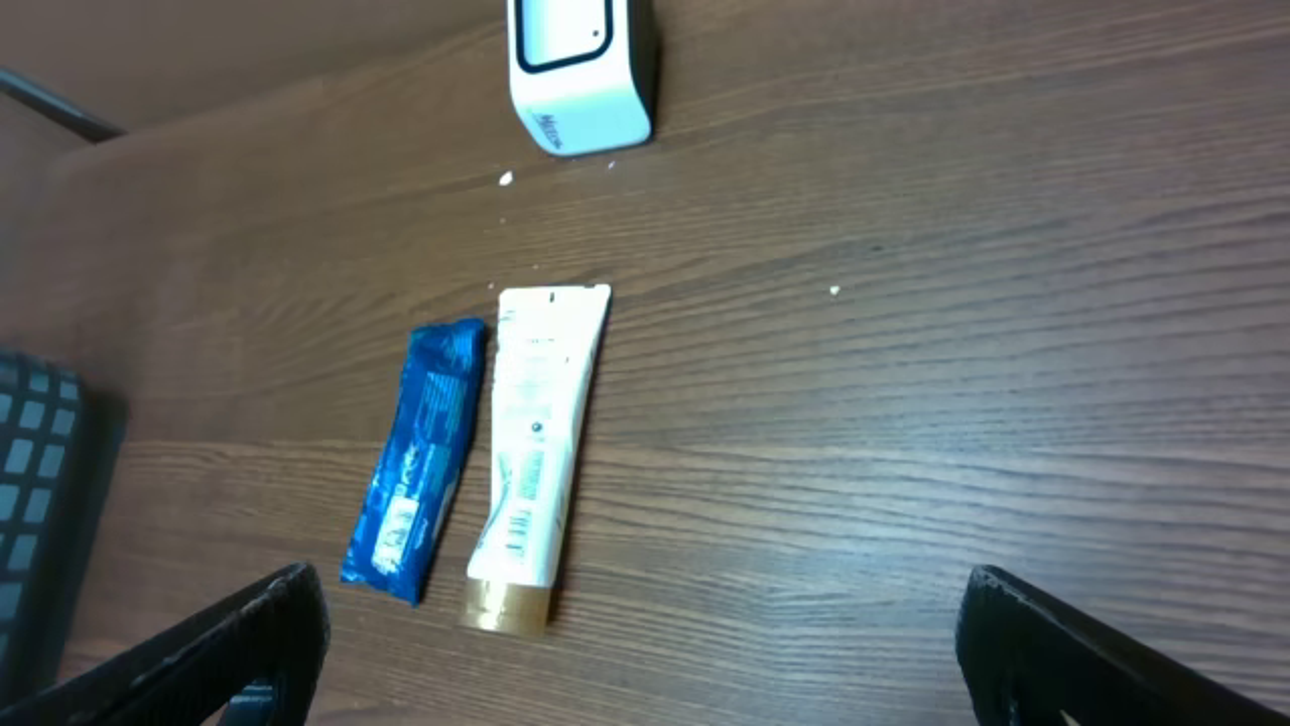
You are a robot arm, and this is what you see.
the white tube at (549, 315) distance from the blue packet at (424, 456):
11.9 centimetres
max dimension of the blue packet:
18.0 centimetres
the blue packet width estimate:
4.9 centimetres
